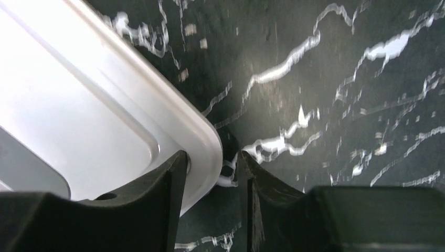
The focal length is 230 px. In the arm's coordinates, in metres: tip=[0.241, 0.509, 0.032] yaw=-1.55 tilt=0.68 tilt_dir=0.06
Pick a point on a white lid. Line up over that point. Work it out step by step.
White lid: at (95, 105)
Spot straight below the gripper: (211, 153)
Offset right in the image ≈ -0.075 m
Offset up in the image ≈ 0.033 m
Image right, in the arm's axes = (cos(yaw), sin(yaw)) = (cos(-1.55), sin(-1.55)) = (0.021, -1.000)
Image up, in the arm's axes = (-sin(yaw), cos(yaw)) = (1.000, 0.021)
Move = offset right · image right + offset up · image up = -0.075 · (0.021, -1.000) + 0.033 · (1.000, 0.021) = (0.031, 0.076) m
New position = tip + move = (0.241, 0.509) + (0.031, 0.076) = (0.272, 0.585) m
Distance to move = √(0.031² + 0.076²) = 0.082 m
Already lined up (within 0.02 m)? 0.082 ≥ 0.02, so no
